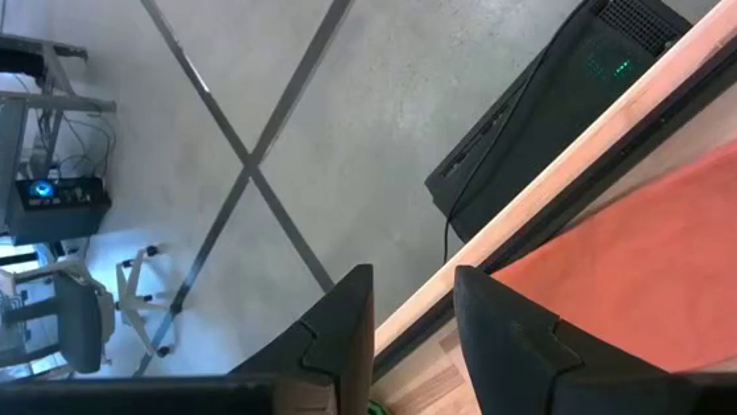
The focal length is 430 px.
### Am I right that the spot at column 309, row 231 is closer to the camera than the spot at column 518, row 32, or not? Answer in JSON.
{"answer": false}

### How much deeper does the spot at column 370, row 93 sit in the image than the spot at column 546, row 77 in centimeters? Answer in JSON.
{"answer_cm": 60}

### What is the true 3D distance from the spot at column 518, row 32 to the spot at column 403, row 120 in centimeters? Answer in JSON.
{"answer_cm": 45}

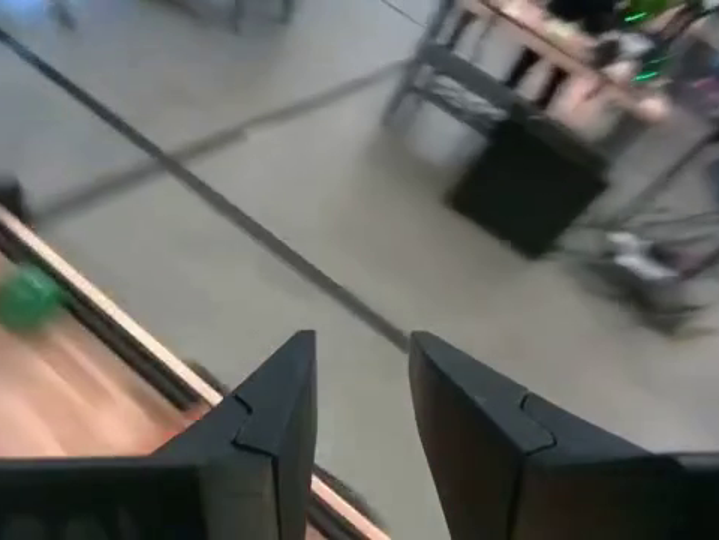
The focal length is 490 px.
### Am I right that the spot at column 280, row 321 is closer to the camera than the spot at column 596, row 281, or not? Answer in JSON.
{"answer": true}

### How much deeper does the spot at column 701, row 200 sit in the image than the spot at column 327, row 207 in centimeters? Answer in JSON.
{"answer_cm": 102}

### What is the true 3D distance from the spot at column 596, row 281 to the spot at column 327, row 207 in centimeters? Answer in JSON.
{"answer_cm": 151}

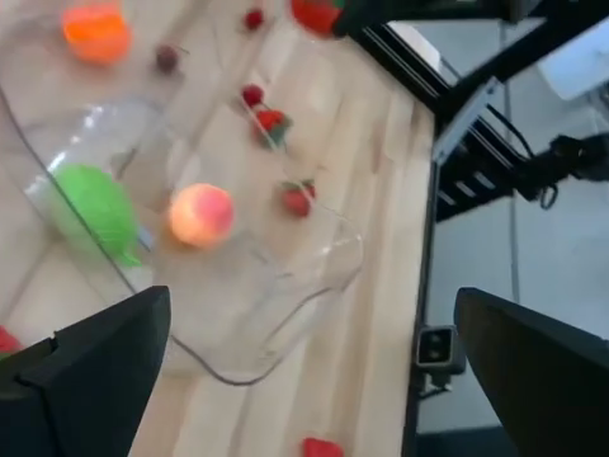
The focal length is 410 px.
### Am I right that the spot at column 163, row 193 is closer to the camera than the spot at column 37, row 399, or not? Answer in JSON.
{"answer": false}

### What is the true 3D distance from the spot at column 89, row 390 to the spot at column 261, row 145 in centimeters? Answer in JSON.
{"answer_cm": 40}

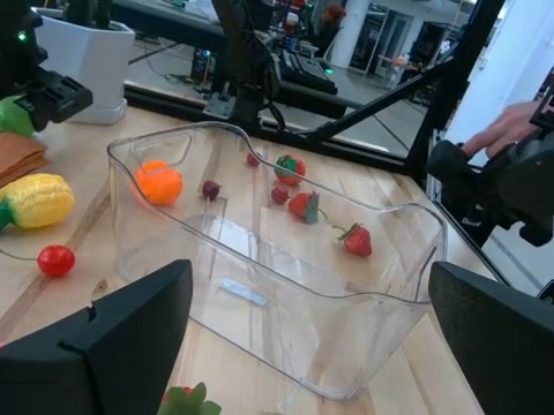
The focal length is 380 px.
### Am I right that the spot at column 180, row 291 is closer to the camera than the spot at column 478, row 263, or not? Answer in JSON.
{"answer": true}

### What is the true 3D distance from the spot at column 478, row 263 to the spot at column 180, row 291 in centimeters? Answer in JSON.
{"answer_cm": 44}

